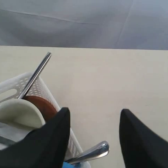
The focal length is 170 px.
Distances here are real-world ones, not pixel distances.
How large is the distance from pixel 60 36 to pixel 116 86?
18.56 inches

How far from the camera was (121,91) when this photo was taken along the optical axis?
41.8cm

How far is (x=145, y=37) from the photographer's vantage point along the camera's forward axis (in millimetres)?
796

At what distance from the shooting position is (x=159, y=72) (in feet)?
1.487

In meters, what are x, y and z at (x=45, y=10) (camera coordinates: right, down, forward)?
(-0.153, -0.297, 0.698)

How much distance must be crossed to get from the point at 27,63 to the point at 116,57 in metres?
0.244

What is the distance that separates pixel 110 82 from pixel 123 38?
1.454 feet

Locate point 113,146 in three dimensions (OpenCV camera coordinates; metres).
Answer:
(0.058, 0.123, 0.347)

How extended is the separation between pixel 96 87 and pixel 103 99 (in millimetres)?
36

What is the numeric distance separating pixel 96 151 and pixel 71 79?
0.783 feet

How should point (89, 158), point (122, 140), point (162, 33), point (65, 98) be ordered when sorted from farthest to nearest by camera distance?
point (162, 33) > point (65, 98) > point (89, 158) > point (122, 140)

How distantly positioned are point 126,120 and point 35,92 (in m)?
0.269

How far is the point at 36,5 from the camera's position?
2.240 feet

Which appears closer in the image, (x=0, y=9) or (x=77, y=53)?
(x=77, y=53)

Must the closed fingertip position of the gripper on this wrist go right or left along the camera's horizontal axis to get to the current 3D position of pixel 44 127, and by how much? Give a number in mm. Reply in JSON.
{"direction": "left", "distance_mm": 27}

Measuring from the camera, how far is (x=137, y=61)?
47.4 centimetres

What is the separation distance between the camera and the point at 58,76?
440 mm

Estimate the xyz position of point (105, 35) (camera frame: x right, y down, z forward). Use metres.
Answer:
(0.102, -0.224, 0.792)

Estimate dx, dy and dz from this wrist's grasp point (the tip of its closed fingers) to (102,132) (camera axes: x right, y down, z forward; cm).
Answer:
(3.2, 7.2, 24.0)

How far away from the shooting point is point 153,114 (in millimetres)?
386

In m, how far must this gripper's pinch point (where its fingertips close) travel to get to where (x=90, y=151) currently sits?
0.122

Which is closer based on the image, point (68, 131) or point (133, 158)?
point (133, 158)

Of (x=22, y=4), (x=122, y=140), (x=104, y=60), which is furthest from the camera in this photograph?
(x=22, y=4)

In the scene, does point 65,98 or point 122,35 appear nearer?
point 65,98

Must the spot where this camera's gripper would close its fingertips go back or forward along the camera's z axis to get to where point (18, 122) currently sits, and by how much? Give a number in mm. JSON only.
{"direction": "forward", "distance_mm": 167}

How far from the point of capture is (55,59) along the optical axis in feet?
1.546

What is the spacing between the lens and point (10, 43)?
831 millimetres
